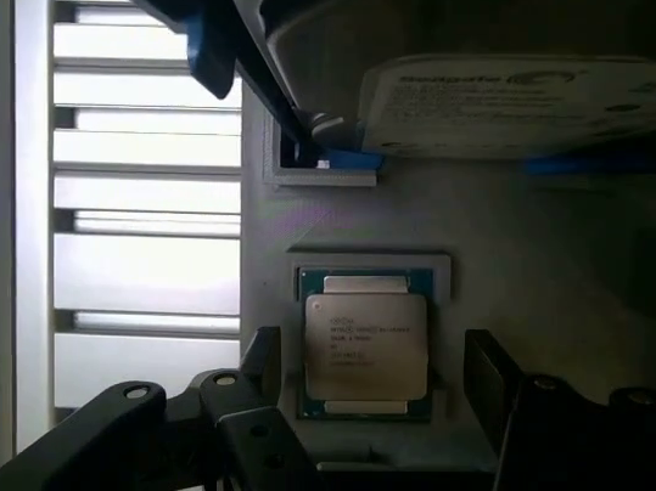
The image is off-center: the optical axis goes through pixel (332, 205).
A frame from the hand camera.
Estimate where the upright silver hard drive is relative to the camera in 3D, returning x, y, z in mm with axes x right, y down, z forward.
32, -16, 73
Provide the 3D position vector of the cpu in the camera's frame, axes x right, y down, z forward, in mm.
11, 49, 164
